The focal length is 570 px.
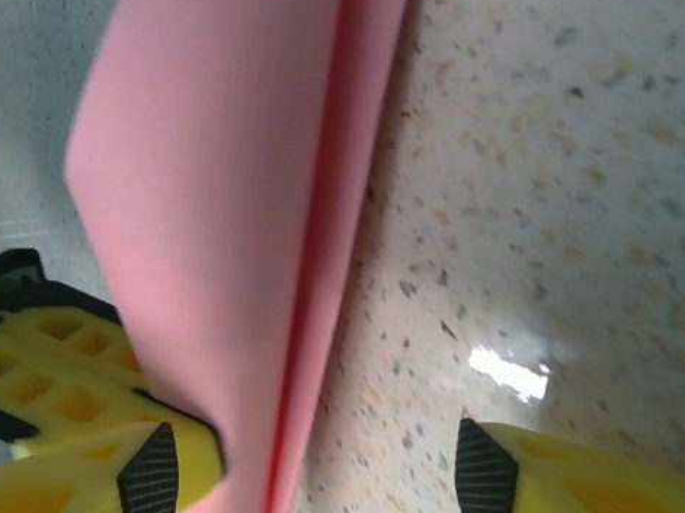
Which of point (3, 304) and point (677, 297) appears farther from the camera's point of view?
point (3, 304)

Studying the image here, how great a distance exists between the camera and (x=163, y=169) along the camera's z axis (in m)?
0.099

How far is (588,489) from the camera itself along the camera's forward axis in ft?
0.237

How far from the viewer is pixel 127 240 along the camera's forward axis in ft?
0.348

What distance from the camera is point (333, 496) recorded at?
0.496 feet

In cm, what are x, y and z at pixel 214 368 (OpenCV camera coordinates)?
(-2.7, 2.3, 11.7)

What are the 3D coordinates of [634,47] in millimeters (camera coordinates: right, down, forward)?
(39, -28, 76)

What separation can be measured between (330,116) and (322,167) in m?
0.010

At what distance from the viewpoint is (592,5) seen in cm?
7.9

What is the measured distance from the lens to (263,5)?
0.302ft

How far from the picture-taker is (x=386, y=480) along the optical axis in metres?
0.133

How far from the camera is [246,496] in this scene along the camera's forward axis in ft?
0.437

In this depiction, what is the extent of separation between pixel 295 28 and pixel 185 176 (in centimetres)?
3.2

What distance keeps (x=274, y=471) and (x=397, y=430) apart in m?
0.035

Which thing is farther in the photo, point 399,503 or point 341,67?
point 399,503

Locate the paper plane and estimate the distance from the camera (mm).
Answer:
(234, 176), 101 mm

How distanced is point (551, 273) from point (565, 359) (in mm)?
14
